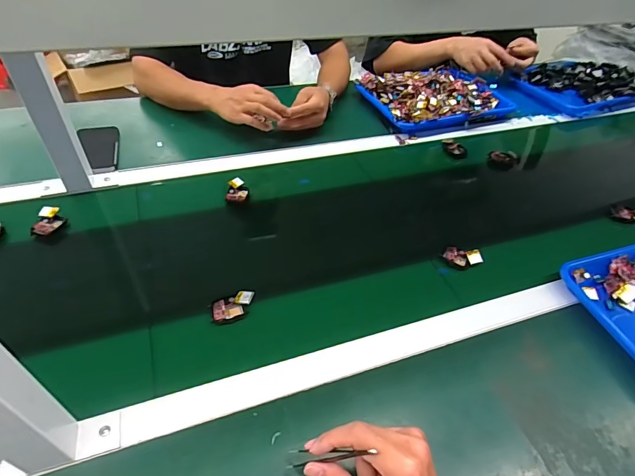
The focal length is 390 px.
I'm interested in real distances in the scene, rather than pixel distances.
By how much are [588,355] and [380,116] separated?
61.3 cm

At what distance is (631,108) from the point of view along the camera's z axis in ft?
3.343

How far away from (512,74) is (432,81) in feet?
0.906

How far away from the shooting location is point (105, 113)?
0.858 meters

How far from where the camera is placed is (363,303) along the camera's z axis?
599mm

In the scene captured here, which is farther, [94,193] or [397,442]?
[94,193]

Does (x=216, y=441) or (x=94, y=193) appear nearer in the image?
(x=216, y=441)

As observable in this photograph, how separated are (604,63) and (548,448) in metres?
1.154

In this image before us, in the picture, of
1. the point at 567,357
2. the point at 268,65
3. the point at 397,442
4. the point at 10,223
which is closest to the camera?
the point at 397,442

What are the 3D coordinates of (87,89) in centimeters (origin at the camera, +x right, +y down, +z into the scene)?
(-120.4, -78.1, 206.6)

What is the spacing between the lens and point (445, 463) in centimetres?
40.4

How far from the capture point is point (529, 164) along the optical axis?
2543 millimetres

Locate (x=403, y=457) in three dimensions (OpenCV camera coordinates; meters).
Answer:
(0.068, 0.173, 0.309)

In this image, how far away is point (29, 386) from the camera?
1.071 ft

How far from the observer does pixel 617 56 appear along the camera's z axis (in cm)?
107.6

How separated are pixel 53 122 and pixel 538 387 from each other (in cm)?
74.2

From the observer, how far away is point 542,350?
0.494 meters

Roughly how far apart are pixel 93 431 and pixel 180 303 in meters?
0.702

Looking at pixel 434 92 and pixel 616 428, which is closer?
pixel 616 428

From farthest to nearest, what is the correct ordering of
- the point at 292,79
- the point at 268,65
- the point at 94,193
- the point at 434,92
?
1. the point at 292,79
2. the point at 268,65
3. the point at 434,92
4. the point at 94,193

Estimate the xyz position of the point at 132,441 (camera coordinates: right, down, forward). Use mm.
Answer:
(-187, 205, 398)

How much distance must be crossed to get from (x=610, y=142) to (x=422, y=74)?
681 mm

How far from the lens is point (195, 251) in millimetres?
1129
